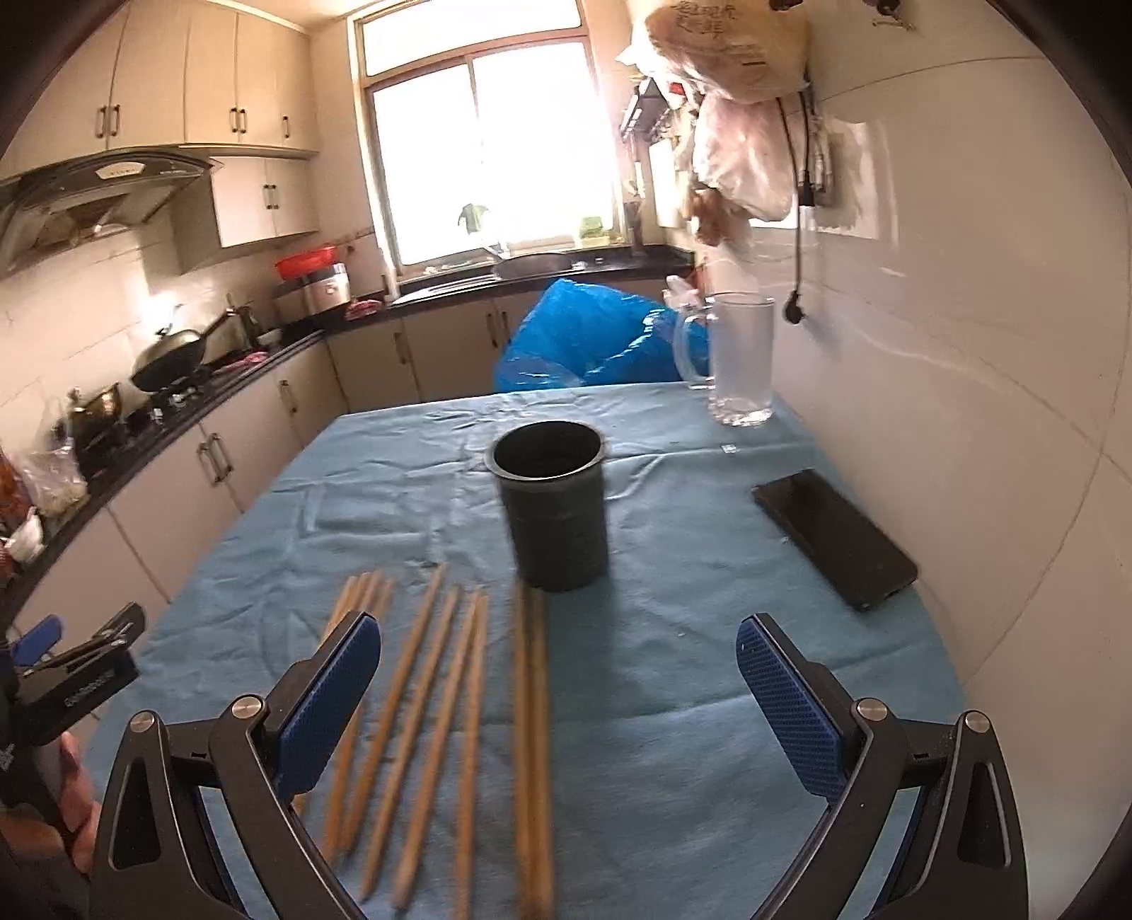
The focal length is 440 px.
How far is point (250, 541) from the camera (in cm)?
40.9
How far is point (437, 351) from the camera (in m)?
1.539
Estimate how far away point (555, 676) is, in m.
0.253
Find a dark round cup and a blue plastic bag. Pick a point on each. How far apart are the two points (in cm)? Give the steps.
Dark round cup: at (559, 538), depth ≈ 28.4 cm
Blue plastic bag: at (587, 333), depth ≈ 84.7 cm
Offset in the image plane ≈ 35.6 cm
Depth offset = 84.7 - 28.4 = 56.3 cm
Total distance = √(offset in the image plane² + depth offset²) = √(35.6² + 56.3²) = 66.6 cm
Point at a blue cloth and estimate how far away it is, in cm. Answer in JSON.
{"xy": [681, 809], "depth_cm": 16.9}
